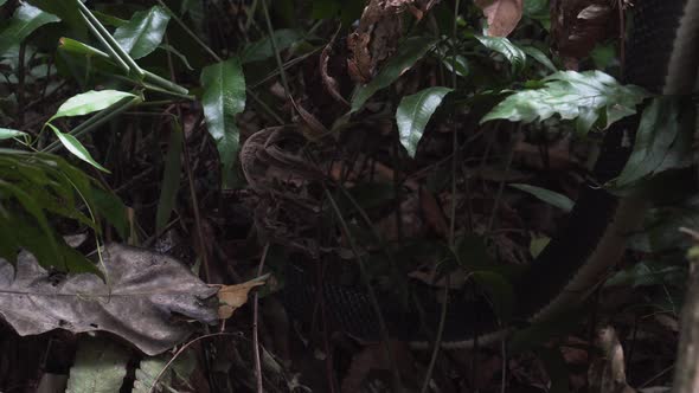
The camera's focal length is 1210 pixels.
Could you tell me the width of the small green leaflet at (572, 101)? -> 4.8 cm
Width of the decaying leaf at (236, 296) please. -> 2.0 cm
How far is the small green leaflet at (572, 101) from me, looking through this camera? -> 92.0 cm
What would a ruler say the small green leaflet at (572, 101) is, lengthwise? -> 13.0 cm
